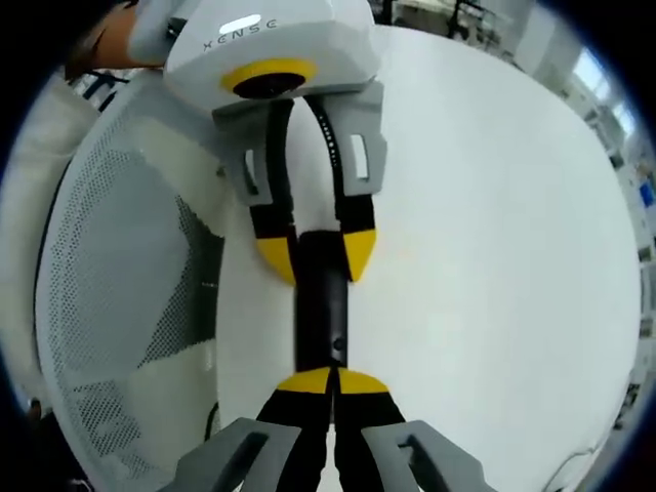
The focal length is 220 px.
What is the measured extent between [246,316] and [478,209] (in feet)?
0.789

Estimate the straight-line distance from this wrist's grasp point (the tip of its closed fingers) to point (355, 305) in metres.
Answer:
0.047

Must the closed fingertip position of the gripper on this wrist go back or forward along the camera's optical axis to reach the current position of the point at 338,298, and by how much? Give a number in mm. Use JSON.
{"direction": "forward", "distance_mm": 33}

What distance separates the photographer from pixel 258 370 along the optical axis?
162 millimetres

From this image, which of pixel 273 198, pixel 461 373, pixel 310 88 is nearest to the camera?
pixel 310 88

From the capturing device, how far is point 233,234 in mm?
188

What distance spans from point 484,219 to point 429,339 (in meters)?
0.129

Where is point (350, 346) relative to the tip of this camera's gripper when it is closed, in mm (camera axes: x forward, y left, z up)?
(35, -5, -12)

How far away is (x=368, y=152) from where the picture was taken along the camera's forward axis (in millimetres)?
106

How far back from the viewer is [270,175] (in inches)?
4.69

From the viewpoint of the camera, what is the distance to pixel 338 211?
0.128 metres

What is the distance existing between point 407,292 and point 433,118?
8.49 inches

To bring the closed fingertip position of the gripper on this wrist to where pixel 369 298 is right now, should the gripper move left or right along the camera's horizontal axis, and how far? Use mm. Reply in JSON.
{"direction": "right", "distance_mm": 20}

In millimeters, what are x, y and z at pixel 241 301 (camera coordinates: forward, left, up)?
(175, 76, -34)

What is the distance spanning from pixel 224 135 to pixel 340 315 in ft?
0.476

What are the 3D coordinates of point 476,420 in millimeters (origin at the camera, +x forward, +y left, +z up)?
(134, -146, -158)

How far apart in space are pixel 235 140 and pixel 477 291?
8.59 inches

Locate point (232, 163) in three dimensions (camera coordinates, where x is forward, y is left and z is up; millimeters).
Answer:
(111, 58, 59)

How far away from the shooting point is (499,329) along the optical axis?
152mm

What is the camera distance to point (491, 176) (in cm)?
18.2

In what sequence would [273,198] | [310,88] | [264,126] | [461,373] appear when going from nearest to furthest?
1. [310,88]
2. [264,126]
3. [273,198]
4. [461,373]

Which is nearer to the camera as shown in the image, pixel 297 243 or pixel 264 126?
pixel 264 126

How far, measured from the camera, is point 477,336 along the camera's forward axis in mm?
153

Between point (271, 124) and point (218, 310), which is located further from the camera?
point (218, 310)

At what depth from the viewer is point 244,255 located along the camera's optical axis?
0.600 ft

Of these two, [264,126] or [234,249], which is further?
[234,249]

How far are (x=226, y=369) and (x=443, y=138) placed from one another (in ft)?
1.081
